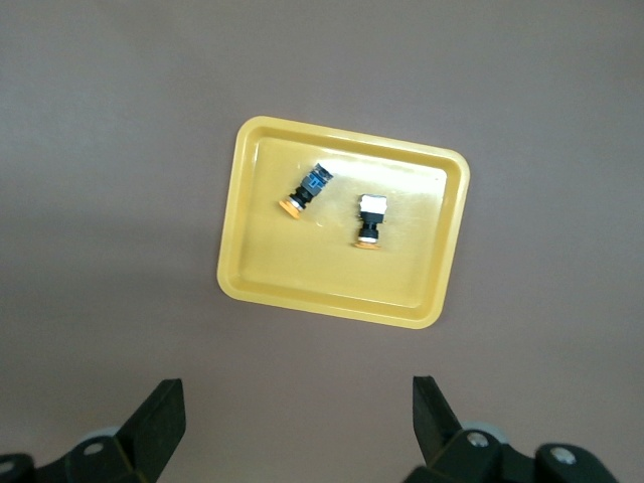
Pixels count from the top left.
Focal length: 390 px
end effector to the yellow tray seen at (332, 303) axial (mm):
410
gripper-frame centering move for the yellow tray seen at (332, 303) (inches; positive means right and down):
[+1.1, +3.1]
